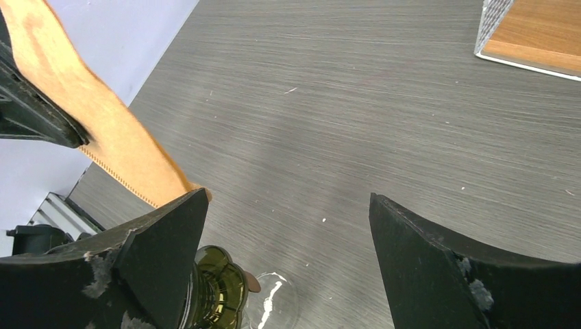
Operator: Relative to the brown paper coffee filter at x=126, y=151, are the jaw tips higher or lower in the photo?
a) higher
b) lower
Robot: b) lower
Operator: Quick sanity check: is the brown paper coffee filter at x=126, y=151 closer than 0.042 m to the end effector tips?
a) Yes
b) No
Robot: b) No
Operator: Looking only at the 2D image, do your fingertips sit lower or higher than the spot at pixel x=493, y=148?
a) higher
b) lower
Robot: b) lower
